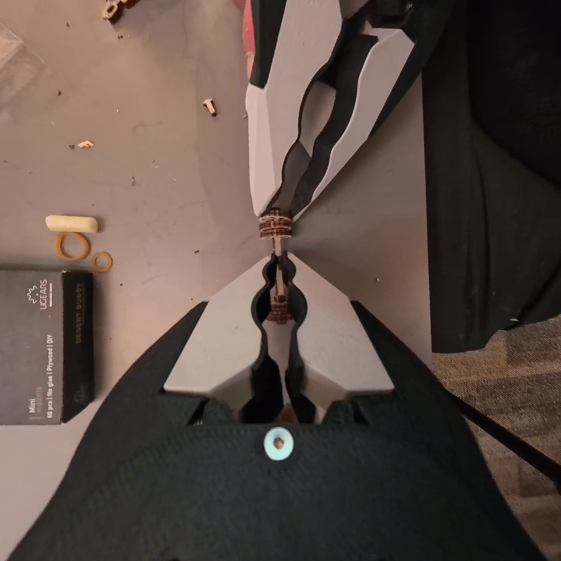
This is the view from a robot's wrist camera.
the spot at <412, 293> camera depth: 18cm.
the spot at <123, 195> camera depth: 16cm.
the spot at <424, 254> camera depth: 17cm.
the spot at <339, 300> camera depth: 10cm.
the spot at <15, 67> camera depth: 15cm.
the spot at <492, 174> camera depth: 18cm.
